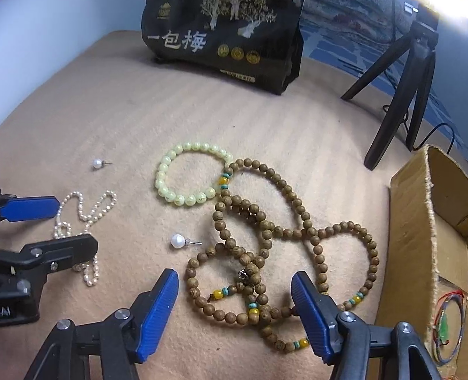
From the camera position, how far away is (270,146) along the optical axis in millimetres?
187

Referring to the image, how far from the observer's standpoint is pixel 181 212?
0.145 meters

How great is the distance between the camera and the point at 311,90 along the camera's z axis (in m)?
0.259

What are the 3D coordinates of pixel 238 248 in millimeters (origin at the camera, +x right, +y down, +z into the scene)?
(2, 34, 121)

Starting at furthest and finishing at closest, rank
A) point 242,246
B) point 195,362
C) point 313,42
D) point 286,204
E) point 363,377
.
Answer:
point 313,42
point 286,204
point 242,246
point 195,362
point 363,377

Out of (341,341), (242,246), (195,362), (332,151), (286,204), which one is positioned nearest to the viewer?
(341,341)

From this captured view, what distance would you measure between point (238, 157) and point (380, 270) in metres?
0.146

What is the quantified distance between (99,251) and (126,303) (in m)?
0.043

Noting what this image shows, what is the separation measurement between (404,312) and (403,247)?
1.94 inches

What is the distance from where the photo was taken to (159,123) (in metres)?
0.197

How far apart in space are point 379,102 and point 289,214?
11.71 inches

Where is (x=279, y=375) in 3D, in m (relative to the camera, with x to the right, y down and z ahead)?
(0.027, 0.107, 0.089)

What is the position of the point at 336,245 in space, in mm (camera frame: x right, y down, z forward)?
(74, 39, 138)

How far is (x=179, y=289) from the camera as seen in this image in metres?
0.116

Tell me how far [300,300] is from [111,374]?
3.59 inches

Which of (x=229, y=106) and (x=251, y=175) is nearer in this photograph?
(x=251, y=175)

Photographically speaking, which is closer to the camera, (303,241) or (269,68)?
(303,241)

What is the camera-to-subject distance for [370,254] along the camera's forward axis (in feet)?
0.436

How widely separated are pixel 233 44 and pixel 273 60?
52 mm

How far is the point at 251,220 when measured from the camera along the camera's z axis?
0.473ft

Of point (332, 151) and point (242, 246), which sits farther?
point (332, 151)

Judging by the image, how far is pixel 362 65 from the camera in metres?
0.426

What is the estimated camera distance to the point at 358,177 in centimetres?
17.9
